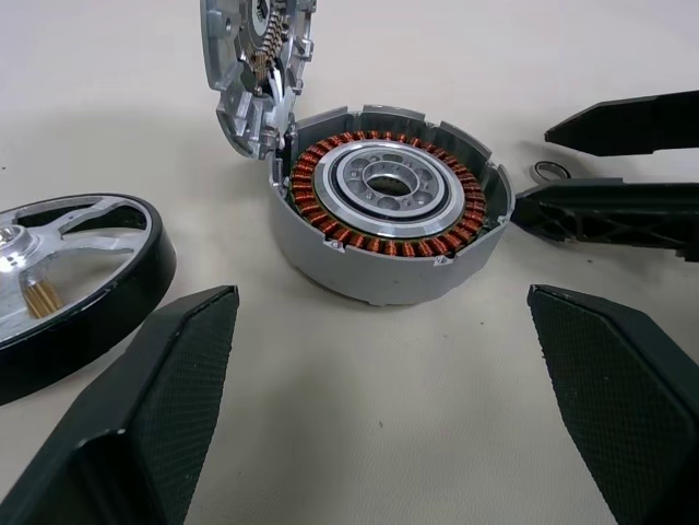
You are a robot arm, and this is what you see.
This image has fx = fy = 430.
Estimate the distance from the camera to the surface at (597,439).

roughly 7.5cm

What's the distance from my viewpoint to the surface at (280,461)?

roughly 11.3cm

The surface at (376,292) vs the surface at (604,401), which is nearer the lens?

the surface at (604,401)

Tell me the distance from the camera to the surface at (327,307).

roughly 15.1cm

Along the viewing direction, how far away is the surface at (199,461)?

roughly 7.7cm

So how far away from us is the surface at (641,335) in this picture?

roughly 6.9cm

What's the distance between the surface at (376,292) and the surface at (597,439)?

roughly 8.2cm

